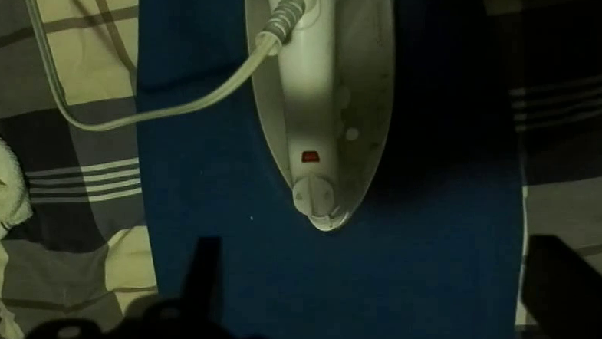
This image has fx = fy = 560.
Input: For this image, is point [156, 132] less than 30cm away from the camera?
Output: Nope.
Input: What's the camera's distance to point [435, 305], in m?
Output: 0.525m.
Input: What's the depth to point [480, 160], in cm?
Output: 46.8cm.
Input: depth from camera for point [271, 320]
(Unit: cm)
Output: 56.0cm.
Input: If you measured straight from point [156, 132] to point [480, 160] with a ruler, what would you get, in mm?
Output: 281mm.
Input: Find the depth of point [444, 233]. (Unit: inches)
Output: 19.5in.
